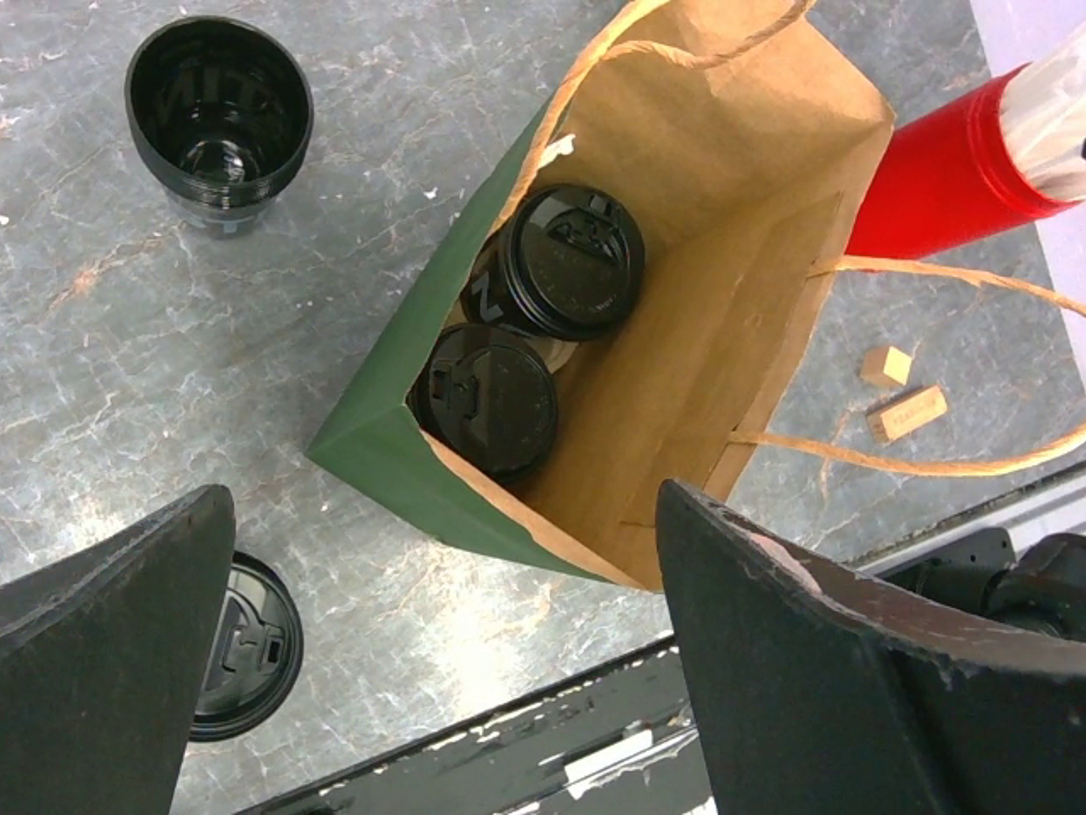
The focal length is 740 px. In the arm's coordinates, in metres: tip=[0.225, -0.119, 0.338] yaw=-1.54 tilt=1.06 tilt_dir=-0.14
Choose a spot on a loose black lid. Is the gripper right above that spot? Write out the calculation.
Loose black lid: pixel (238, 646)
Spot straight below the gripper: (297, 515)
Offset right in the picture ≈ -0.035 m
Offset up in the picture ≈ -0.069 m
Picture right, in the arm's axes = (cos(yaw), sin(yaw)) = (cos(-1.54), sin(-1.54)) = (0.031, -1.000)
Picture up, in the arm's axes = (-sin(yaw), cos(yaw)) = (1.000, 0.031)
Move = offset right * picture right + offset up * picture up = -0.035 * (0.031, -1.000) + (-0.069) * (1.000, 0.031) = (-0.070, 0.033) m
Goal = tip + move = (0.225, -0.119) + (-0.070, 0.033) = (0.155, -0.086) m
Distance to move = sqrt((-0.070)^2 + 0.033^2) = 0.077 m
Lined up (within 0.02 m)? 0.077 >= 0.02, so no
